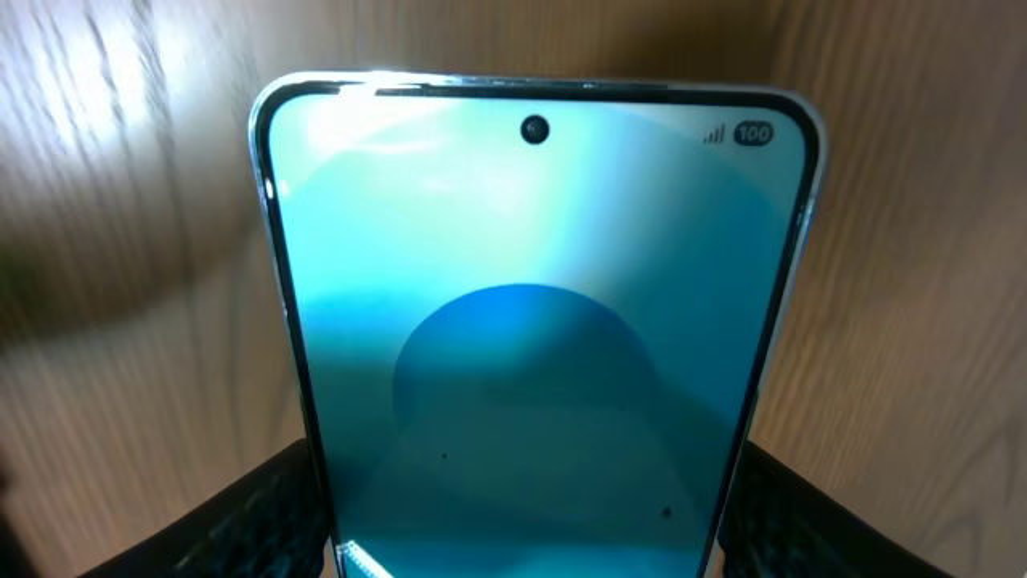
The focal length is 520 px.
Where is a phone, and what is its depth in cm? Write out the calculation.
Location: (536, 232)
Endpoints: (288, 325), (777, 325)
Span in pixels = 777 - 288 = 489 px
Physical span: about 7.2 cm
Depth = focal length * physical span / span in pixels = 520 * 7.2 / 489 = 7.7 cm
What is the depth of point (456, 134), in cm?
6.6
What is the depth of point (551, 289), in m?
0.074
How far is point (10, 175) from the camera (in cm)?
20.0
